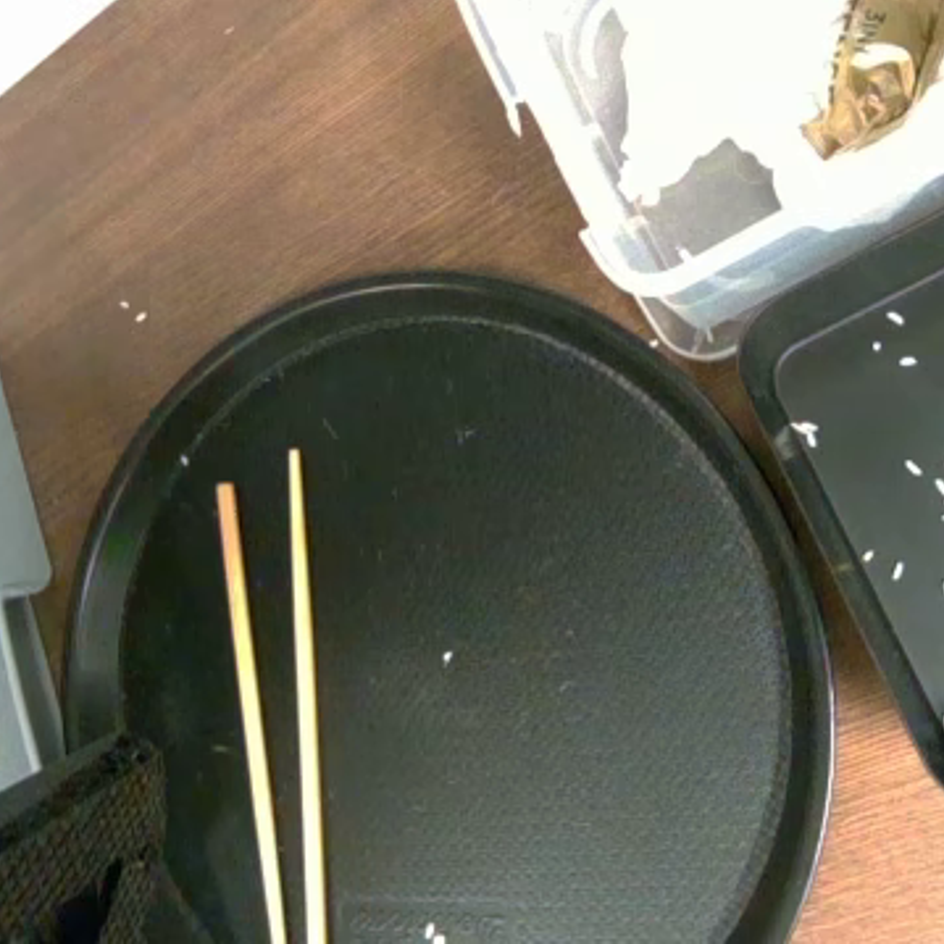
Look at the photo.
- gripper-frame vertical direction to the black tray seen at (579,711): Down.
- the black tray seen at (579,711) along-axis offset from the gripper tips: 0.207 metres.
